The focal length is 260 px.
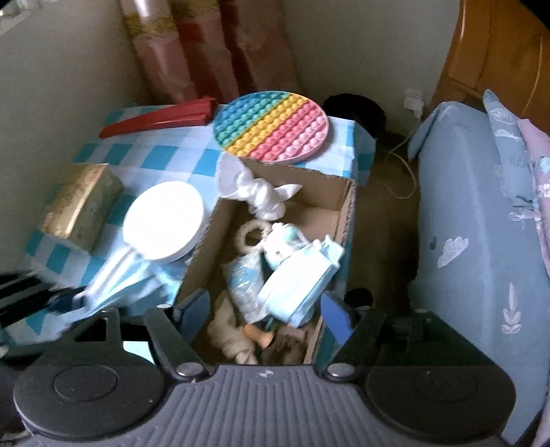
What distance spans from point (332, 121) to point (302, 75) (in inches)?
28.25

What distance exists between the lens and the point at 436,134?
2.247 ft

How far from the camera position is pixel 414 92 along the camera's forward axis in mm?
817

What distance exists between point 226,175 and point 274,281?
0.114 m

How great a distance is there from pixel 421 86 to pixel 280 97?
30.97 inches

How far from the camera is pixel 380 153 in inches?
41.22

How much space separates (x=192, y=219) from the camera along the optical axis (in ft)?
0.806

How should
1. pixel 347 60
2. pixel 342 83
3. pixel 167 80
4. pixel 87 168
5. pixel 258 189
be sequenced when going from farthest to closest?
1. pixel 342 83
2. pixel 347 60
3. pixel 167 80
4. pixel 87 168
5. pixel 258 189

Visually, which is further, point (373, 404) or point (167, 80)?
point (167, 80)

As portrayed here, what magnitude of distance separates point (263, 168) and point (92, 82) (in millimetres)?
486

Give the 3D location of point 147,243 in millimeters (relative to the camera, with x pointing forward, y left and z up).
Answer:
(239, 122, -8)

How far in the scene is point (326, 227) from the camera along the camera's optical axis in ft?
0.983

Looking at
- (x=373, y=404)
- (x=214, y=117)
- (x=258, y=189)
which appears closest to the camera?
(x=373, y=404)

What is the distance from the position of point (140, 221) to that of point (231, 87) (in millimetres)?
519

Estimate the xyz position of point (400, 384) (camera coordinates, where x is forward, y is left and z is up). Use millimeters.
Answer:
(49, -33, -36)

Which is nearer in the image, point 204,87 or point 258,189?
point 258,189

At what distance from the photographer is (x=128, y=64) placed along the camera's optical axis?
0.472m

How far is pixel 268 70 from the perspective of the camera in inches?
28.74

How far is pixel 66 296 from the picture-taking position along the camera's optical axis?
152mm

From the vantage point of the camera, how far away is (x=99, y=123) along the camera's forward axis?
46.5 centimetres

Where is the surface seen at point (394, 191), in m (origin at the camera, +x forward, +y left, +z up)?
(0.964, -0.523, 0.187)

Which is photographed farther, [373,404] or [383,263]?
[383,263]

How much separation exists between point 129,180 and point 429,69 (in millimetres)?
1072
